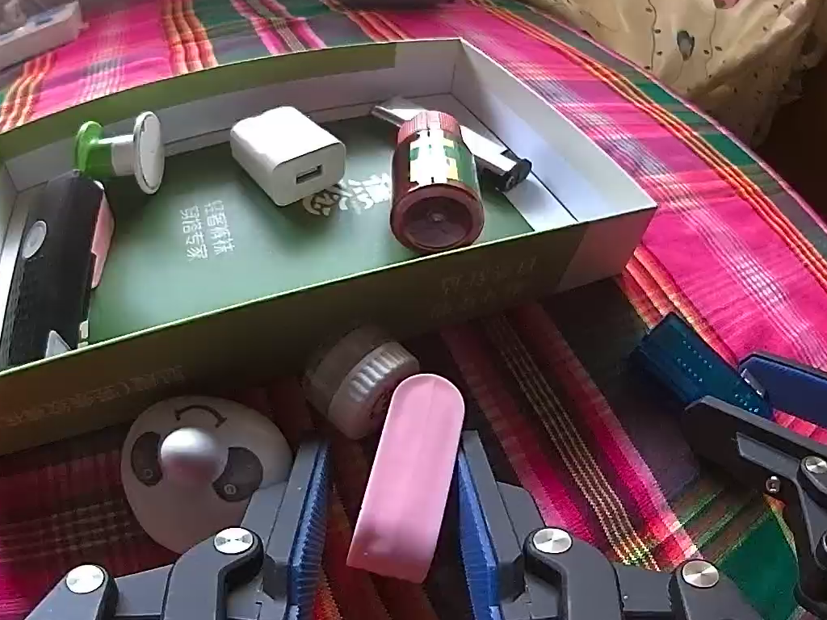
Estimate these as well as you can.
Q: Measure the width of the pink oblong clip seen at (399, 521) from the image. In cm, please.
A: Best guess: 1.8cm.
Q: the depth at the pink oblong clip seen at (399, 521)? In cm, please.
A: 9.8cm.
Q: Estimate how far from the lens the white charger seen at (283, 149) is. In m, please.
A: Maybe 0.176m.
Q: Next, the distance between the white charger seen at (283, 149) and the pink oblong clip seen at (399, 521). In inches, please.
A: Roughly 5.4in.
